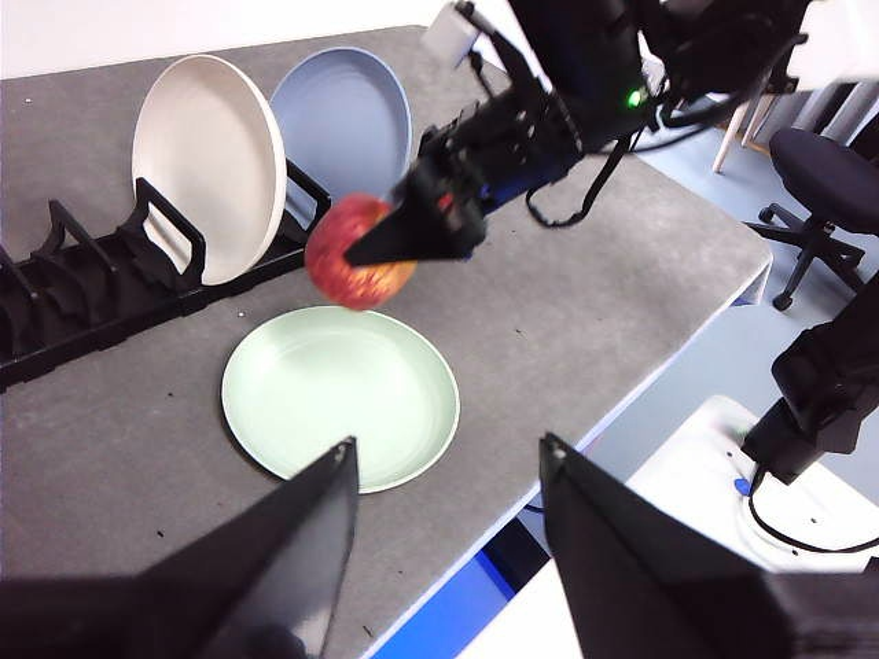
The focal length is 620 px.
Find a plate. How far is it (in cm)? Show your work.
Position in the image: (341, 393)
Edges: (222, 375), (459, 420)
Span in the image = sqrt((459 - 222)^2 + (420 - 375)^2) = 241 px
Physical span: about 20.3 cm
Depth = focal length * physical span / span in the image = 620 * 20.3 / 241 = 52.2 cm
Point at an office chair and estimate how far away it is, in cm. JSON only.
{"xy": [831, 180], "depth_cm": 198.6}
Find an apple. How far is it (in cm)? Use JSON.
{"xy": [337, 265], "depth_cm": 43.7}
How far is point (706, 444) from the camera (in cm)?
63.1
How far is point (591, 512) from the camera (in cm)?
9.8
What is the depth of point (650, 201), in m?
0.939
